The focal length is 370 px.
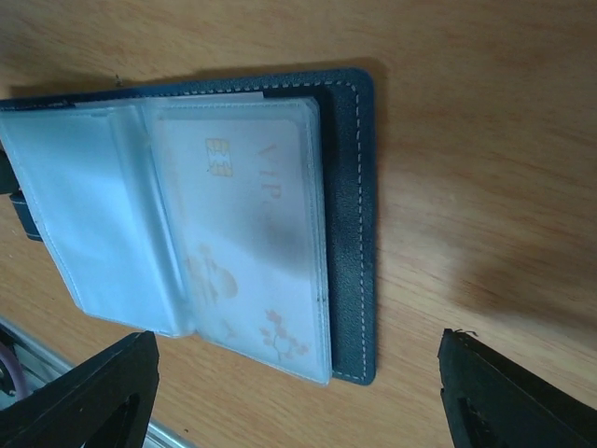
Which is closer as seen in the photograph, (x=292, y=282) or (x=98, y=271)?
(x=292, y=282)

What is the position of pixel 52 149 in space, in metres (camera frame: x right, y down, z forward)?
(-0.088, -0.026, 0.132)

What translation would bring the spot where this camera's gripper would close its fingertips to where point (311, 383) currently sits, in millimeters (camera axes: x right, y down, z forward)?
(6, 31, 52)

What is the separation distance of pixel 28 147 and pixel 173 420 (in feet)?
0.55

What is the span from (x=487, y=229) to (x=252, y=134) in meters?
0.07

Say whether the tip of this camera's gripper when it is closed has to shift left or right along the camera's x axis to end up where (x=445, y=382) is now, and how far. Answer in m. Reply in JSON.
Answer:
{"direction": "right", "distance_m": 0.037}

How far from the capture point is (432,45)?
8.2 centimetres

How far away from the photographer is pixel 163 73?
0.12 meters

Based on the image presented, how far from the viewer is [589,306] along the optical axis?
0.296ft

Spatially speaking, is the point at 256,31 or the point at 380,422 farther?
the point at 380,422

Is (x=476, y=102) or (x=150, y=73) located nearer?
(x=476, y=102)

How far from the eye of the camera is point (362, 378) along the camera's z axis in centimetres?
12.6

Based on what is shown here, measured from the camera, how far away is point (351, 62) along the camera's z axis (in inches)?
3.56

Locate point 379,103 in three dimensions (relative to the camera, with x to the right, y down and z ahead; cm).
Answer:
(2.1, -3.0, 9.2)

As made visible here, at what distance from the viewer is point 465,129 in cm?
8.6

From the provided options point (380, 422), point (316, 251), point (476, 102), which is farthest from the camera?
point (380, 422)

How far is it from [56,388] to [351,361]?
88mm

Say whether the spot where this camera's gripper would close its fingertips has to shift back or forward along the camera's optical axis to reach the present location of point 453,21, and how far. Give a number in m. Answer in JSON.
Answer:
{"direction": "back", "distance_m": 0.017}

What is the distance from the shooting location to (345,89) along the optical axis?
9.0 cm

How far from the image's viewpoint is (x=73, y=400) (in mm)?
61

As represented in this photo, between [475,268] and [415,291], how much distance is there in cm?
1.9

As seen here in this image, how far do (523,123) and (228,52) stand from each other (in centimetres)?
7.8

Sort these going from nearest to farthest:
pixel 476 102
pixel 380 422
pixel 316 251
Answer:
pixel 476 102 → pixel 316 251 → pixel 380 422

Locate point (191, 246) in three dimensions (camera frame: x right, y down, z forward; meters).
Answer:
(-0.037, 0.009, 0.129)

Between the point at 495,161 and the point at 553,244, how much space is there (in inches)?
0.98

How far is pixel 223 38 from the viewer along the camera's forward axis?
10.2cm

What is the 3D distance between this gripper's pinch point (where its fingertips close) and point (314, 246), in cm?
2.9
